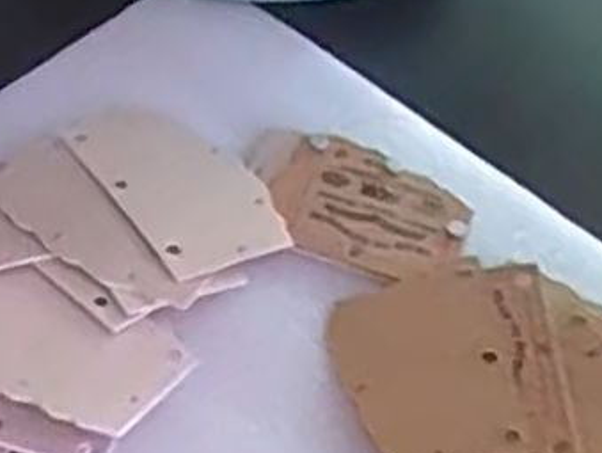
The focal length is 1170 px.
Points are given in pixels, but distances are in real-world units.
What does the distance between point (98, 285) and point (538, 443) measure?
0.148 m

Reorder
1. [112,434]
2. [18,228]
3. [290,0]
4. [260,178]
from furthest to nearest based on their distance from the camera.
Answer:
[290,0], [260,178], [18,228], [112,434]

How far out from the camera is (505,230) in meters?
0.440

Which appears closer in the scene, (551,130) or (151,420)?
(151,420)

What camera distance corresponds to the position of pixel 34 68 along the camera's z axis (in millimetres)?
463

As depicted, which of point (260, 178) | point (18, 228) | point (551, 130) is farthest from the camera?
point (551, 130)

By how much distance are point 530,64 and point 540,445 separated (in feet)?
0.774

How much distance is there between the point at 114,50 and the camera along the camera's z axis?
0.483 m

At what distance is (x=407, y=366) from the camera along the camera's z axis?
1.297ft

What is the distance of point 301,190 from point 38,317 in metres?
0.115

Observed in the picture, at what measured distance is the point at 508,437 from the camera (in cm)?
37.5

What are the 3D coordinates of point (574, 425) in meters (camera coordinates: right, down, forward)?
(0.084, 0.061, 0.375)

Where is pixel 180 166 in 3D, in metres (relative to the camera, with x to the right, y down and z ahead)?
(-0.045, -0.022, 0.434)

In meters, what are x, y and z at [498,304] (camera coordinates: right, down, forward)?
(0.066, 0.026, 0.409)

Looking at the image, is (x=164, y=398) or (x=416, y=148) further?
(x=416, y=148)

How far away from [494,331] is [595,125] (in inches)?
8.07

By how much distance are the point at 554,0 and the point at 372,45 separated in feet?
0.278

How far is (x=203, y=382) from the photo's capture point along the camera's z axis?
377 millimetres

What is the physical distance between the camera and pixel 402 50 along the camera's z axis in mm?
543

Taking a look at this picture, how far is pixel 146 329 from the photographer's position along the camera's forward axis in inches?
15.03

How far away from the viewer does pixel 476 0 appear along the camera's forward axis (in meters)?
0.538

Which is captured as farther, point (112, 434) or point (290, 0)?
point (290, 0)

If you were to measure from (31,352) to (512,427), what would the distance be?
15.3 cm
